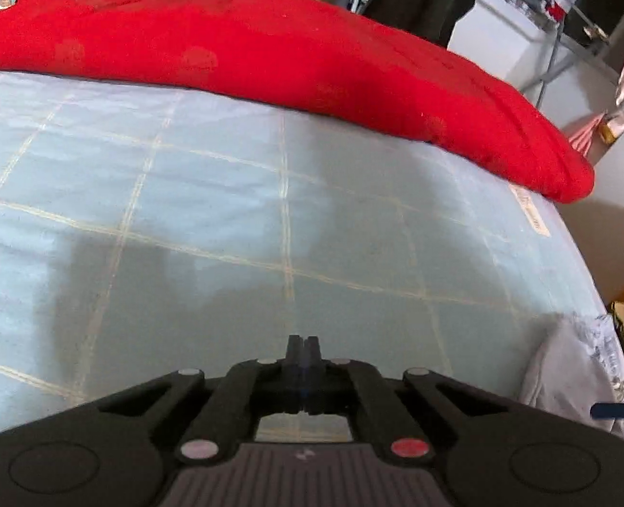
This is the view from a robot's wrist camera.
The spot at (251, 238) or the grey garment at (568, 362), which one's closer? the spot at (251, 238)
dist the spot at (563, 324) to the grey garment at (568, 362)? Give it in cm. around 7.9 centimetres
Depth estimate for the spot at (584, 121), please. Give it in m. around 1.668 metres
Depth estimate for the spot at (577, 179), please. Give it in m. around 0.715 metres
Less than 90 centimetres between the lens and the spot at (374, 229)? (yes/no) yes
